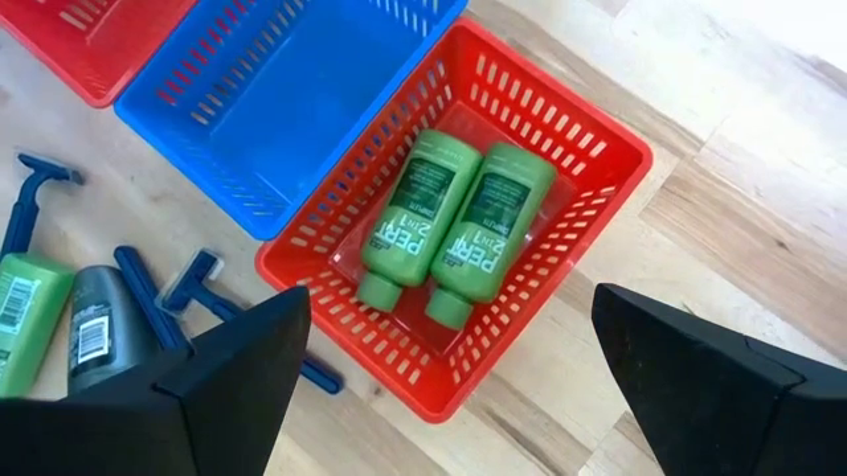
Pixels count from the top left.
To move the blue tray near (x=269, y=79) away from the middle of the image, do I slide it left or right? Left.
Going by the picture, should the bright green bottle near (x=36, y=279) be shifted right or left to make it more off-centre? Left.
